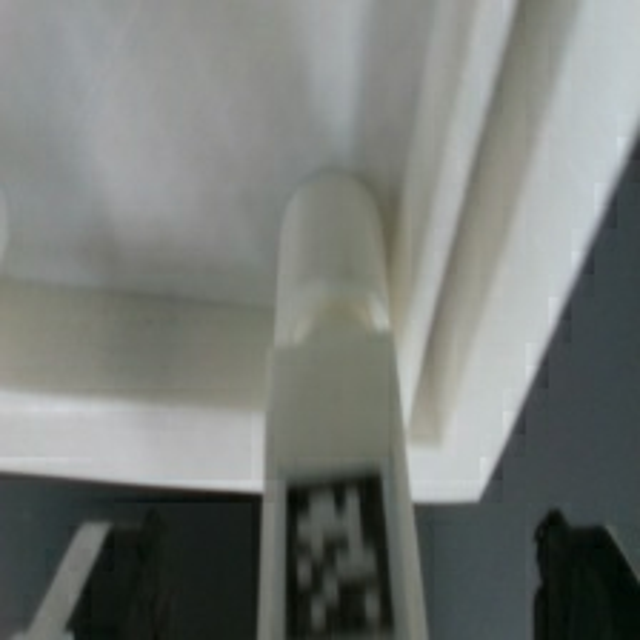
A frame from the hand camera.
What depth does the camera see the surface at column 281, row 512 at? 3.6 in
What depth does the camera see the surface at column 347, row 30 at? 4.4 in
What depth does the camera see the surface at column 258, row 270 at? 5.7 in
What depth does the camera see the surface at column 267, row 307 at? 5.9 in
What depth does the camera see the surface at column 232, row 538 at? 8.8 in
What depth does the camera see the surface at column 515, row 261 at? 4.3 in
